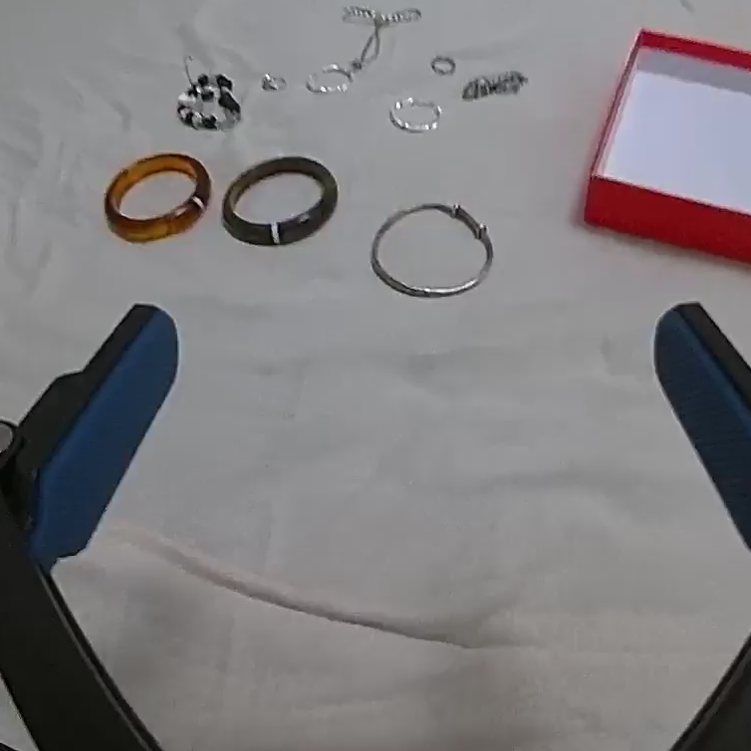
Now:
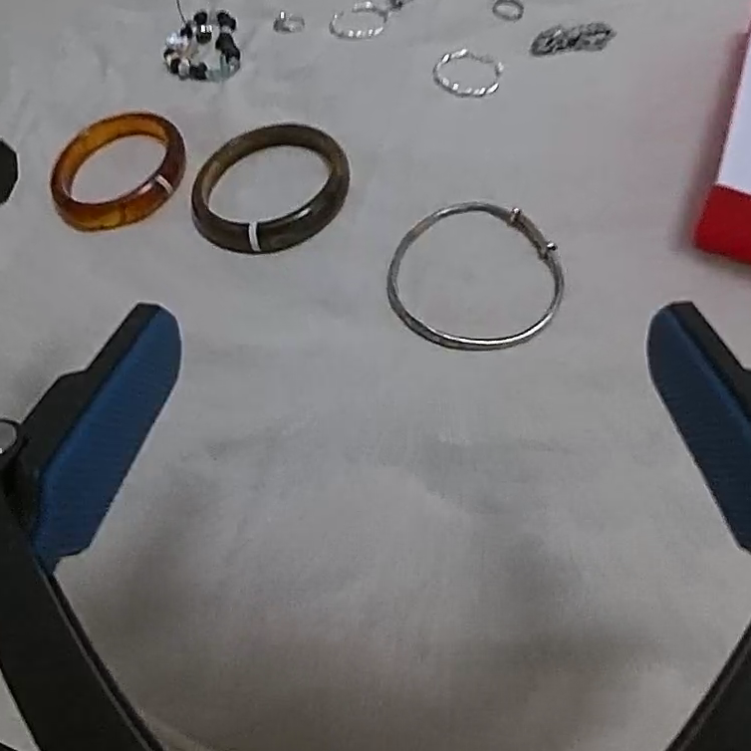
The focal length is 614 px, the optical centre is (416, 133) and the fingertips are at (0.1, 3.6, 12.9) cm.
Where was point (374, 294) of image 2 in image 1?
[362, 265]
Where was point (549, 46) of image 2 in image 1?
[476, 92]
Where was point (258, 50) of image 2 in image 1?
[253, 104]
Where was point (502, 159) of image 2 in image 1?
[446, 174]
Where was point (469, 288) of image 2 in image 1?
[427, 257]
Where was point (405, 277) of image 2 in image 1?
[383, 253]
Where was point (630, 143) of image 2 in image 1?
[539, 157]
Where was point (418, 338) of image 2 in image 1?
[395, 291]
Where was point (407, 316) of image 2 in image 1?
[386, 277]
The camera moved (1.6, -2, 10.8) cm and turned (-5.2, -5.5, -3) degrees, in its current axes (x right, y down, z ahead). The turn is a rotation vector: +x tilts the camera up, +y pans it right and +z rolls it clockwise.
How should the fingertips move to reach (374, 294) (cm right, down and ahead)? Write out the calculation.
Match in image 1: (362, 265)
Lens distortion: small
Corrected for the turn = (362, 265) rotated by (5.2, 5.5, 3) degrees = (416, 206)
Shift in y = 206 - 294 = -88 px
Pixels from centre = 206 - 133 = 73 px
Depth = (focal length * move down - pixels from centre * move ahead) / shift = (614 * (-2) - 73 * 10.8) / (-88) = (-1228 - 788.4) / (-88) = -2016.4 / (-88) = 22.9 cm
Right of the camera ~ -1.6 cm
Down from the camera ~ 6.2 cm
Offset = (right, down, depth) - fingertips = (-1.6, 6.2, 22.9) - (0.1, 3.6, 12.9) = (-1.7, 2.6, 10.0) cm
Would the fingertips close on that exact spot? no
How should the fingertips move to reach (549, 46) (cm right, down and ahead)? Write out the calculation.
Match in image 1: (476, 92)
Lens distortion: small
Corrected for the turn = (476, 92) rotated by (5.2, 5.5, 3) degrees = (541, 39)
Shift in x = 541 - 549 = -8 px, too small to triangulate
Depth by eye ~ 35.2 cm
Right of the camera ~ 7.8 cm
Down from the camera ~ -5.1 cm
Offset = (right, down, depth) - fingertips = (7.8, -5.1, 35.2) - (0.1, 3.6, 12.9) = (7.7, -8.7, 22.3) cm
Would the fingertips close on that exact spot? no
